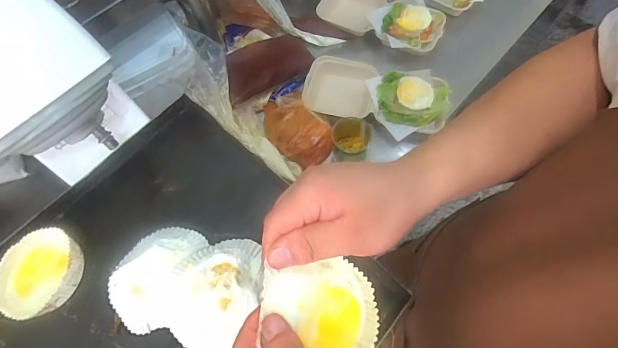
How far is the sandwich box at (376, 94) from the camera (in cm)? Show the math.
Endpoints: (302, 90), (448, 111)
Physical size ~ 31.8 cm
Size in the image = sqrt((448 - 302)**2 + (111 - 90)**2) = 148 px
Focal length ~ 380 px
Distance = focal length * physical size / size in the image = 380 * 31.8 / 148 = 81.6 cm
